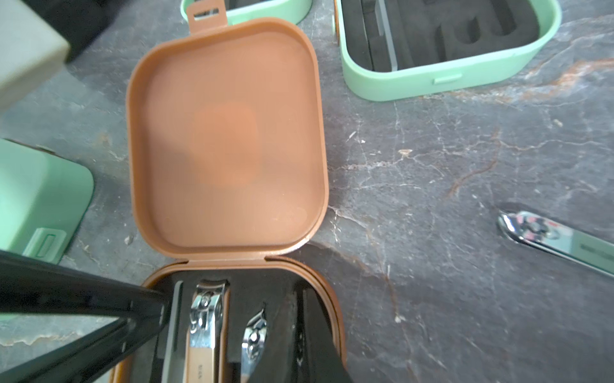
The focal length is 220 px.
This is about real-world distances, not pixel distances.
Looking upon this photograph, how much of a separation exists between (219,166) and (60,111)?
204 millimetres

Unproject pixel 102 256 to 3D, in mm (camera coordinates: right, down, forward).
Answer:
(-134, 44, 144)

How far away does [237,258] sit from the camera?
0.112 m

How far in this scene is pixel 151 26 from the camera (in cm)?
21.1

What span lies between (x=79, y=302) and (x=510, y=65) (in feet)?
0.732

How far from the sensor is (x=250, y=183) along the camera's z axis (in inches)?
4.73

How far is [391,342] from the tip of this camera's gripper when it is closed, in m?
0.042

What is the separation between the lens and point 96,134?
18.2 centimetres

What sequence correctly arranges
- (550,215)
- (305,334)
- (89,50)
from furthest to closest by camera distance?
(89,50) → (550,215) → (305,334)

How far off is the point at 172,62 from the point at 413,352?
0.185 meters

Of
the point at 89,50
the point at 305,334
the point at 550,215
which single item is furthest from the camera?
the point at 89,50

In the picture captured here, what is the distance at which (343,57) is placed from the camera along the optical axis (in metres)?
0.129

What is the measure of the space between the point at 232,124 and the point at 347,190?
0.241 feet

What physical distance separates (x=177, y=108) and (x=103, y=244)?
10.4 centimetres

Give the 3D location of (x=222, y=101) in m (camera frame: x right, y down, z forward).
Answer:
(-0.044, -0.045, 0.120)

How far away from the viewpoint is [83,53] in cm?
22.3

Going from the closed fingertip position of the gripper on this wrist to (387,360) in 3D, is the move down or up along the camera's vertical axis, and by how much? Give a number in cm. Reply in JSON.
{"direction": "down", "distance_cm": 2.1}

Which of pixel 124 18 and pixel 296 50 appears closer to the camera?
pixel 296 50

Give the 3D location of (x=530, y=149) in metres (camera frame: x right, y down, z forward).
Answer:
(0.117, -0.018, 0.110)

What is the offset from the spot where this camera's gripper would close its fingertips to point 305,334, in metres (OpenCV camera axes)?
(0.001, -0.006, -0.025)

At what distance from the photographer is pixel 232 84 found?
0.119 meters

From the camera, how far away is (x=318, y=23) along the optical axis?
16.7 cm

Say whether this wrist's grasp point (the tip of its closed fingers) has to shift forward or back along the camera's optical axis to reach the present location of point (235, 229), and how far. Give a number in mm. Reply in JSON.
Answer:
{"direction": "forward", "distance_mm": 26}

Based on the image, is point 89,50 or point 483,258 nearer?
point 483,258

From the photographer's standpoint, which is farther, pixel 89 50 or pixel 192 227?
pixel 89 50

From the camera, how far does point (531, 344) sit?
8.7cm

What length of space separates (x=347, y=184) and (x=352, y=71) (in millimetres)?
62
